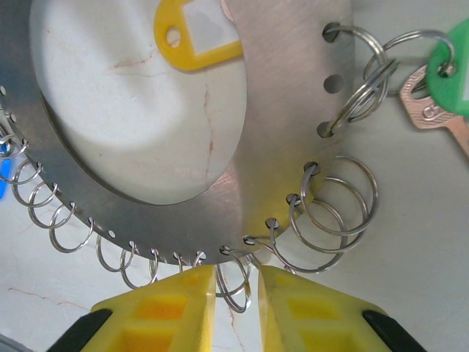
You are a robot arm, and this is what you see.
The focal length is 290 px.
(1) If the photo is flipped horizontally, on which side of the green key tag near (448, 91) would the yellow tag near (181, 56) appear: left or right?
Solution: Right.
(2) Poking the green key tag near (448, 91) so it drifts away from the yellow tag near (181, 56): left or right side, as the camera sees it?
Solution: Left.
